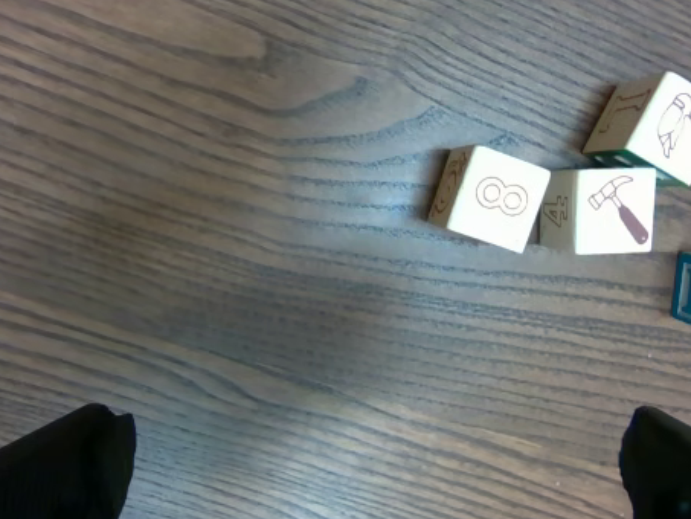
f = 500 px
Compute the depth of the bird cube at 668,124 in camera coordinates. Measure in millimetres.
I'd estimate 169mm.
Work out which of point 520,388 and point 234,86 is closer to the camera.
Looks like point 234,86.
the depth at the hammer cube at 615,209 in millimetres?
The depth is 172mm.
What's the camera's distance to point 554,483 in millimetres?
Somewhere near 219mm.
